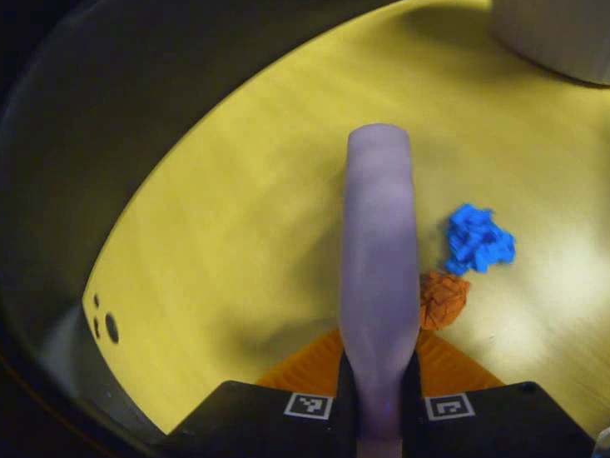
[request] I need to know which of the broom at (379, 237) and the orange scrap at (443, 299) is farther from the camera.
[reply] I'd go with the orange scrap.
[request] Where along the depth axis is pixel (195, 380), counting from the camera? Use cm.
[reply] Roughly 21.6 centimetres from the viewpoint.
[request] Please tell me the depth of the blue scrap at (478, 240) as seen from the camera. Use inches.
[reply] It's 5.0 inches away.
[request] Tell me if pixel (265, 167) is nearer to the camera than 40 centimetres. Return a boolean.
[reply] True
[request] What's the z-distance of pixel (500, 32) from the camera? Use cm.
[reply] Roughly 14.6 centimetres.
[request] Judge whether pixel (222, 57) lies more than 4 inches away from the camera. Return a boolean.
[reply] True
